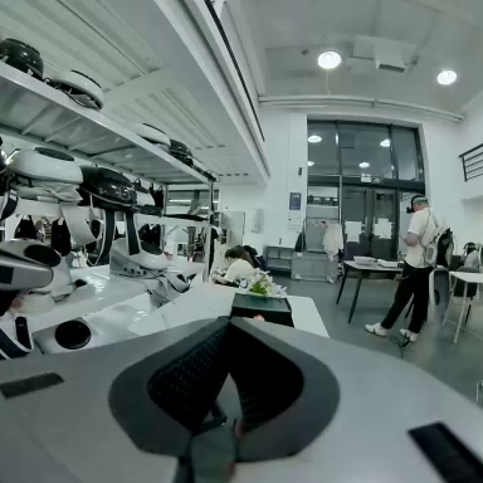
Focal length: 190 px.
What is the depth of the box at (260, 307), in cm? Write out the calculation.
True size ≈ 23.8 cm
Endpoints: (232, 303), (291, 312)
Apparent size = √((291 − 232)² + (312 − 303)²) = 60 px
Depth = focal length × true size ÷ apparent size = 190 × 23.8 ÷ 60 = 75.4 cm
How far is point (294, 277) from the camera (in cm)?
440.2
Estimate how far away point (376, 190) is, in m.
4.371
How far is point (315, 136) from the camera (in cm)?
491.7
